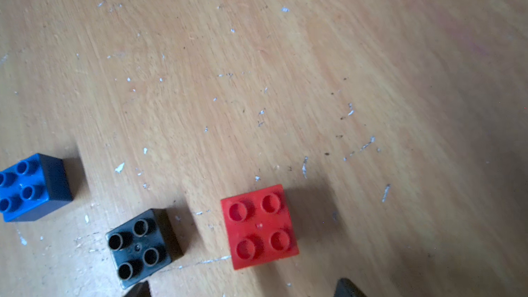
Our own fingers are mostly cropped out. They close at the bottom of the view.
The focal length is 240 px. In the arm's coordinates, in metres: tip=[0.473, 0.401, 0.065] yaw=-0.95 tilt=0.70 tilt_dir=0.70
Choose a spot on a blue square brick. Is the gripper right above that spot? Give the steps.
Blue square brick: at (33, 189)
Where the gripper would land: (243, 269)
Offset right in the image ≈ -0.125 m
Offset up in the image ≈ 0.042 m
Image right, in the arm's axes = (cos(yaw), sin(yaw)) = (cos(-0.95), sin(-0.95)) = (0.582, -0.813)
Image up, in the arm's axes = (-sin(yaw), cos(yaw)) = (0.813, 0.582)
Move = offset right * image right + offset up * image up = -0.125 * (0.582, -0.813) + 0.042 * (0.813, 0.582) = (-0.039, 0.126) m
Target = tip + move = (0.473, 0.401) + (-0.039, 0.126) = (0.434, 0.527) m
Length of the move = sqrt((-0.039)^2 + 0.126^2) = 0.132 m
Lined up (within 0.02 m)? 0.132 >= 0.02, so no
